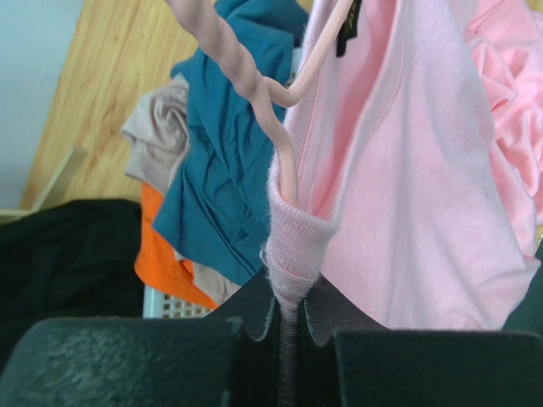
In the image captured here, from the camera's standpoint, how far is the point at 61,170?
0.57 metres

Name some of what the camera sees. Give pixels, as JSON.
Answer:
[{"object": "hanger", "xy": [239, 72]}]

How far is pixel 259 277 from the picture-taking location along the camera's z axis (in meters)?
0.11

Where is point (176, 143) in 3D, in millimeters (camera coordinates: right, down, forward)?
(-89, -57, 355)

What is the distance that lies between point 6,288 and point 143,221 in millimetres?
233

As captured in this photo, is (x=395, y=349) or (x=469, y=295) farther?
(x=469, y=295)

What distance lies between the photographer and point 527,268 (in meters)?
0.26

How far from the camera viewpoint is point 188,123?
33.9cm

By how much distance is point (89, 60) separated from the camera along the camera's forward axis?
1.935 feet

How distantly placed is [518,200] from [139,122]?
337mm

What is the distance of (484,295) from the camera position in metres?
0.25

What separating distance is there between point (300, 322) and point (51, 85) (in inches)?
26.73

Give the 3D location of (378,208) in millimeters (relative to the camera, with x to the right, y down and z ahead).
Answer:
(51, 2, 172)

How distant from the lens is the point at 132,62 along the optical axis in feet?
1.81

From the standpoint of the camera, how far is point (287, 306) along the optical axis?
88mm

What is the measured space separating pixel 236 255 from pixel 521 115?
0.958 ft

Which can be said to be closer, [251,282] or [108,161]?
[251,282]

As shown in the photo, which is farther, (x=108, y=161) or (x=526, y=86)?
(x=108, y=161)
